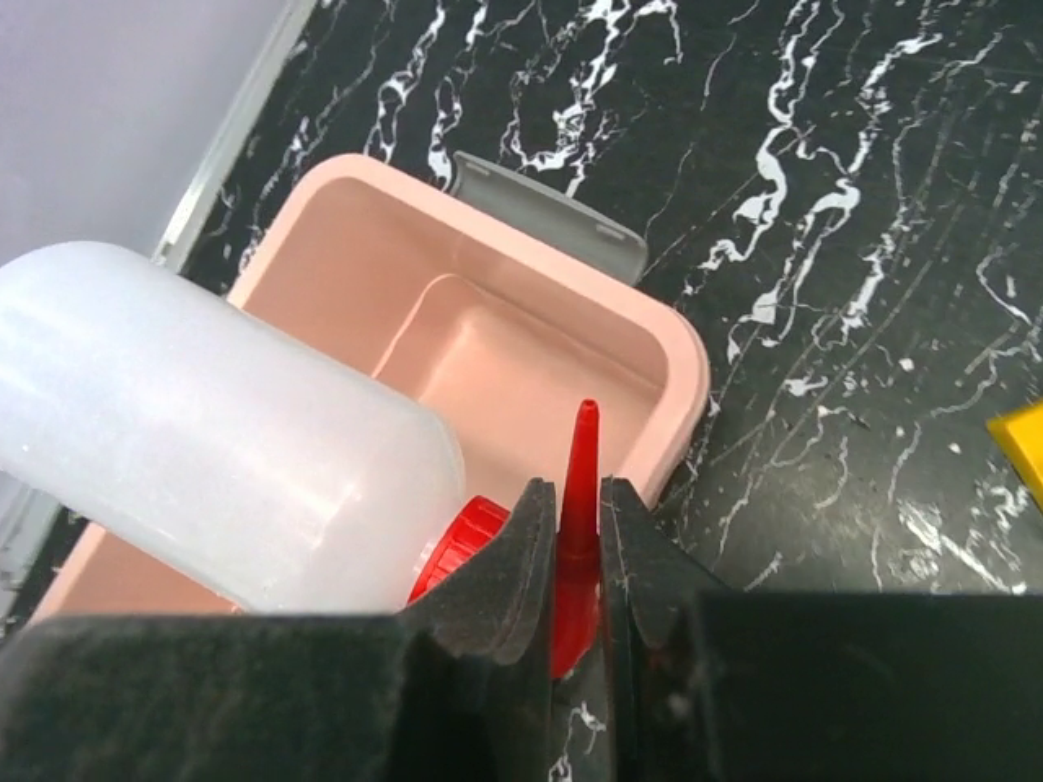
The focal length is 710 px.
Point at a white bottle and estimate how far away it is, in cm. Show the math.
Position in the image: (266, 468)
Opposite edges: (134, 543), (255, 319)
Size in the image = √((255 - 134)² + (543 - 319)²) = 255 px
Actual size ≈ 5.2 cm
Depth = focal length · actual size / size in the image = 710 · 5.2 / 255 = 14.5 cm
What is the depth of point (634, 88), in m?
0.45
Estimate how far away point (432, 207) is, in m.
0.30
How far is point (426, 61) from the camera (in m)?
0.51
